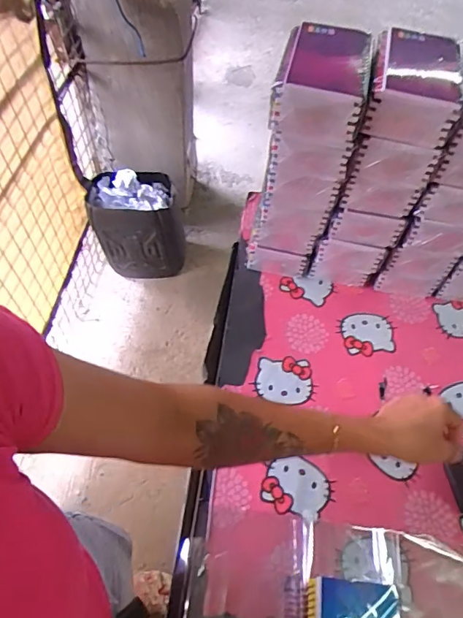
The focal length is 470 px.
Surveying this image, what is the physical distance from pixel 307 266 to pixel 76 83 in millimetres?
1203

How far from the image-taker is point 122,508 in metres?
1.401

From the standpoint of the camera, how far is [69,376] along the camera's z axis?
35.2 centimetres

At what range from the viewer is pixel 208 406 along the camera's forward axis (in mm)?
439

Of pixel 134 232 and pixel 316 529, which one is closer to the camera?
pixel 316 529

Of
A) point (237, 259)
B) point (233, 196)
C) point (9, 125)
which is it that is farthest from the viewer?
point (233, 196)

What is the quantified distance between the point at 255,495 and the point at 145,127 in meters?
1.418

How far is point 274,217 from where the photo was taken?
2.172ft

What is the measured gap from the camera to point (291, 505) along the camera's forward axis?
0.572 metres

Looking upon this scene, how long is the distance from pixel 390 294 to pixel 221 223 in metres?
1.374

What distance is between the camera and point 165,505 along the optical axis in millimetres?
1412

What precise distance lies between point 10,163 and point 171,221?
57.5 cm

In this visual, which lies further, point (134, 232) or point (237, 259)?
point (134, 232)

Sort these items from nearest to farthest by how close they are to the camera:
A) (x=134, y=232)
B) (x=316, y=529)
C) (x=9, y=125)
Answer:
(x=316, y=529), (x=9, y=125), (x=134, y=232)

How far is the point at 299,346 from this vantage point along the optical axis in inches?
27.31

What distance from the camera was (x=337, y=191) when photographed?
59.1 centimetres

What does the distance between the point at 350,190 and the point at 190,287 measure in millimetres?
1323

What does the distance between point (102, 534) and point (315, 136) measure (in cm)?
61.9

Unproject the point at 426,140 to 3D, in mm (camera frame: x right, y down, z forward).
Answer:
(215, -186, 516)

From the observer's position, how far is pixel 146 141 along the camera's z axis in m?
1.687

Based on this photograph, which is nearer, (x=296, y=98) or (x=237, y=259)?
(x=296, y=98)

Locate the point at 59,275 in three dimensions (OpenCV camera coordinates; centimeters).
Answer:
(-57.5, -11.4, 156.1)

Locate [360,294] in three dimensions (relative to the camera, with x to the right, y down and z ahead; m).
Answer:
(0.208, -0.024, 0.753)
